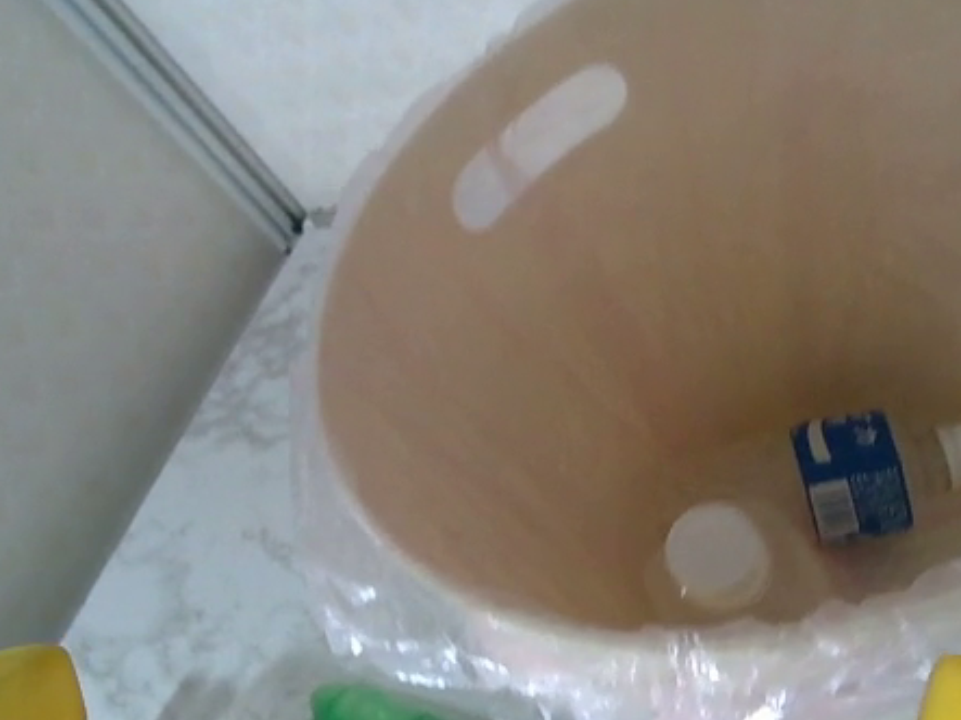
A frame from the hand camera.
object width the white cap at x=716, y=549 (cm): 5.5
